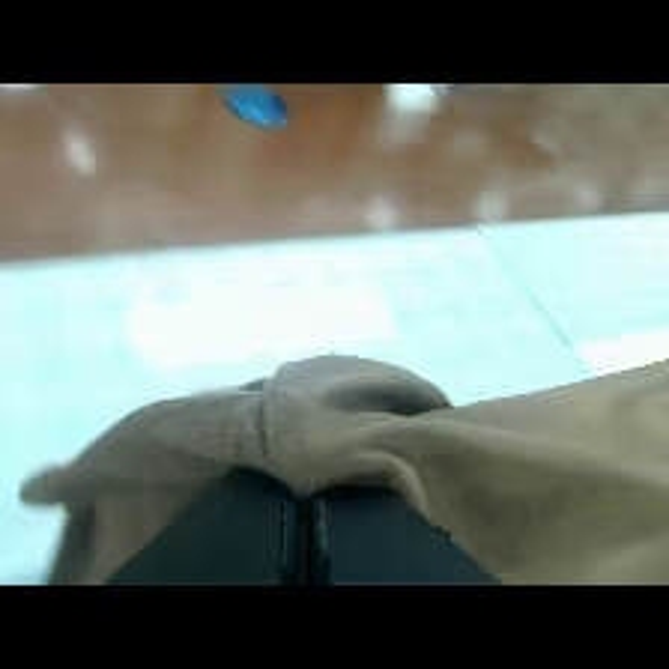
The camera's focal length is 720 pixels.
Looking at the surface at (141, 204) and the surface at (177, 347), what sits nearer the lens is the surface at (177, 347).
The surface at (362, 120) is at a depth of 1.261 metres.
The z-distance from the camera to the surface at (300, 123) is 1.190 metres.
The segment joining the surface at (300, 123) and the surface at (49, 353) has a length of 0.634 metres.
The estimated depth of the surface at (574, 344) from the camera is 1.053 metres.
